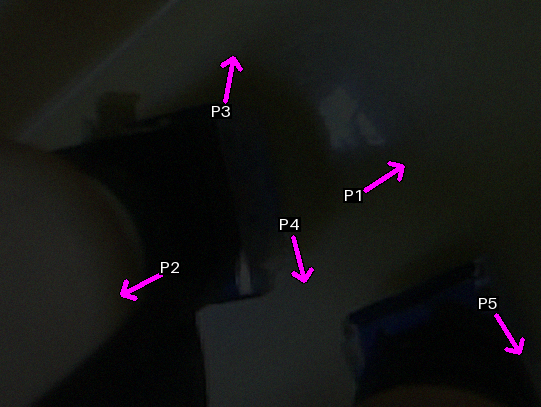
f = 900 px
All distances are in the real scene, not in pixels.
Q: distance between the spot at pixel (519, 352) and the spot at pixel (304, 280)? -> 0.046 m
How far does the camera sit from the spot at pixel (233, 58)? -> 0.185 m
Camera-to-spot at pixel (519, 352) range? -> 0.182 m
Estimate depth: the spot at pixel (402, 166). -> 0.181 m
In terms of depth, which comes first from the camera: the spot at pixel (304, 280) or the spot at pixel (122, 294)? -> the spot at pixel (122, 294)
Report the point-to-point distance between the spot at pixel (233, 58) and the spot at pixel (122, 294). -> 0.081 m
